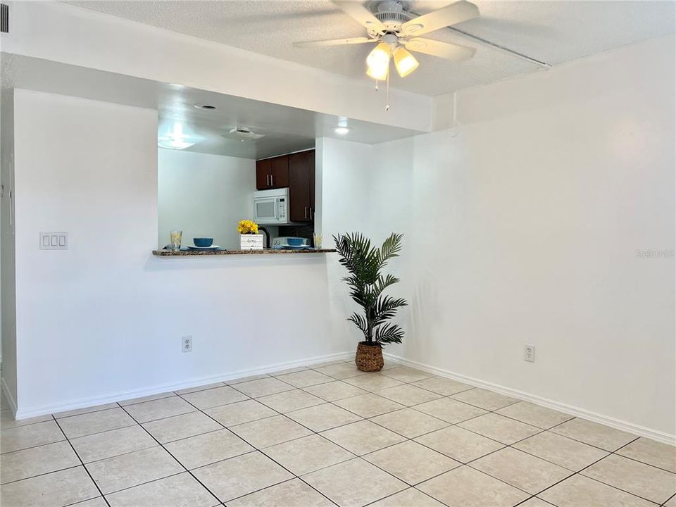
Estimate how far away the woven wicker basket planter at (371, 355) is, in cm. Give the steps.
Edge pixels: (366, 341), (366, 372)
Actual size ≈ 25.7 cm
Size in the image = 372 - 341 = 31 px
Focal length ≈ 500 px
Distance = focal length · actual size / size in the image = 500 · 25.7 / 31 = 414.5 cm
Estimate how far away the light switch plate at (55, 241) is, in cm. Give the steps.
Edge pixels: (39, 241), (67, 241)
Actual size ≈ 17.7 cm
Size in the image = 67 - 39 = 28 px
Distance = focal length · actual size / size in the image = 500 · 17.7 / 28 = 316.1 cm
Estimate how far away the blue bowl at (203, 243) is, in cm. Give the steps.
Edge pixels: (193, 242), (213, 242)
Actual size ≈ 15.2 cm
Size in the image = 213 - 193 = 20 px
Distance = focal length · actual size / size in the image = 500 · 15.2 / 20 = 380.0 cm
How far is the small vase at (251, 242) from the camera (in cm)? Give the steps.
Edge pixels: (239, 242), (263, 242)
Actual size ≈ 19.1 cm
Size in the image = 263 - 239 = 24 px
Distance = focal length · actual size / size in the image = 500 · 19.1 / 24 = 397.9 cm
